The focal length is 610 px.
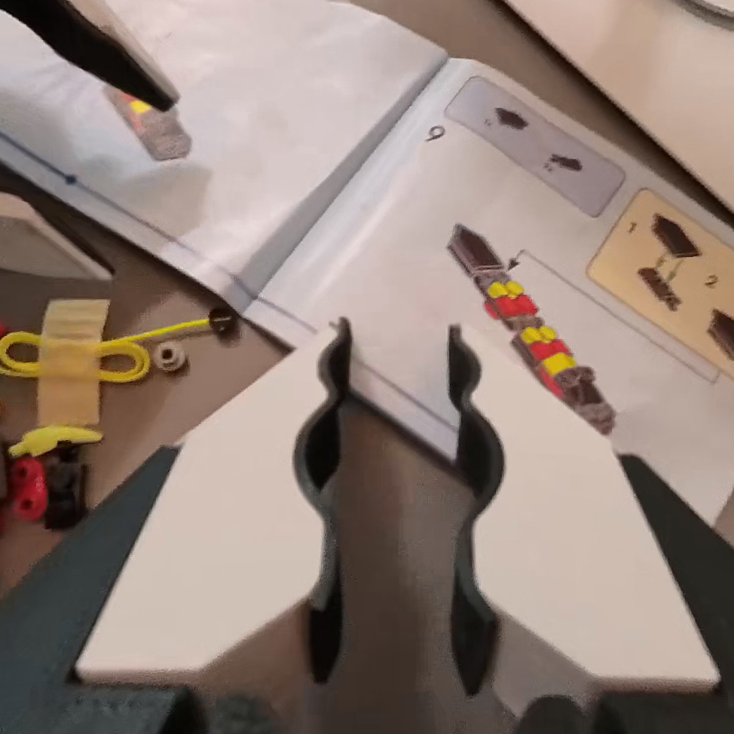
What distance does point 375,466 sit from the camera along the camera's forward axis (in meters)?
0.16

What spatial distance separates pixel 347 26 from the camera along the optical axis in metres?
0.19

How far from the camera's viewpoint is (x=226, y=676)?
0.06 metres

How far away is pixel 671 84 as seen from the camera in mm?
184

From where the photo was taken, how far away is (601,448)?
0.09m

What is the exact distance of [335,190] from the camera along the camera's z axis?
0.573 feet

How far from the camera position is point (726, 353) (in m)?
0.17

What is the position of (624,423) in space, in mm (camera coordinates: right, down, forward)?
(70, 16, 160)

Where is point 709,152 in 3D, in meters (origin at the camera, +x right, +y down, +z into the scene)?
(0.104, -0.064, 0.178)

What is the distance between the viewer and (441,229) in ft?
0.57

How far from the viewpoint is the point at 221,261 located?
0.547 feet
